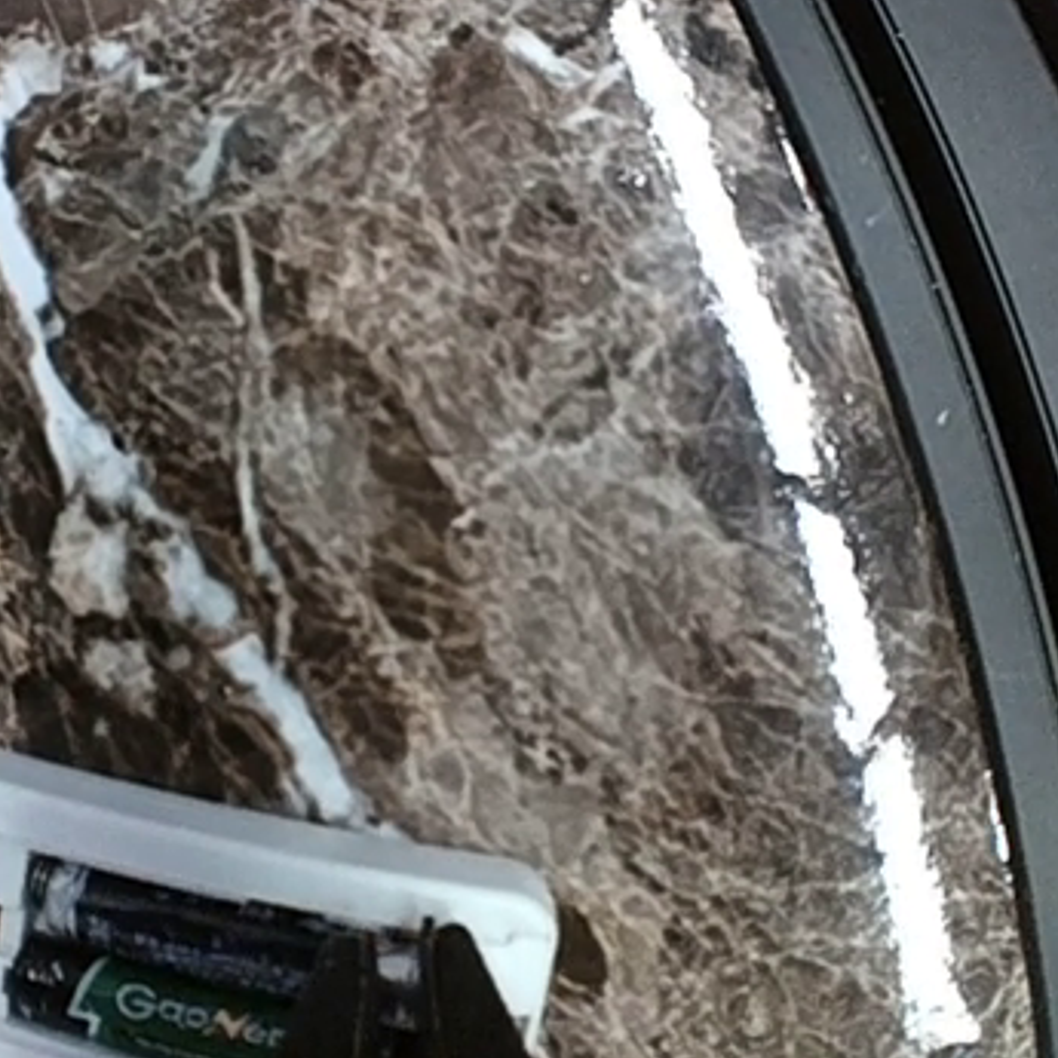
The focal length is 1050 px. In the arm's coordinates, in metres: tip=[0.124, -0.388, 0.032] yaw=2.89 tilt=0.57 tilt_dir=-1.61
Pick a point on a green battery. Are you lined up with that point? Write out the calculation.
Green battery: pixel (145, 1013)
Where the gripper would land: (425, 898)
Error right in the picture: about -0.028 m
Error up in the picture: about -0.008 m
Picture right, in the arm's axes = (cos(yaw), sin(yaw)) = (cos(2.89), sin(2.89)) = (-0.969, 0.249)
Picture up, in the arm's axes = (-sin(yaw), cos(yaw)) = (-0.249, -0.969)
Move = error right * picture right + error up * picture up = -0.028 * (-0.969, 0.249) + (-0.008) * (-0.249, -0.969) = (0.029, 0.001) m
Goal = tip + move = (0.124, -0.388) + (0.029, 0.001) = (0.153, -0.387) m
Distance to move = sqrt(0.029^2 + 0.001^2) = 0.029 m
Lined up (within 0.02 m)? 0.029 >= 0.02, so no
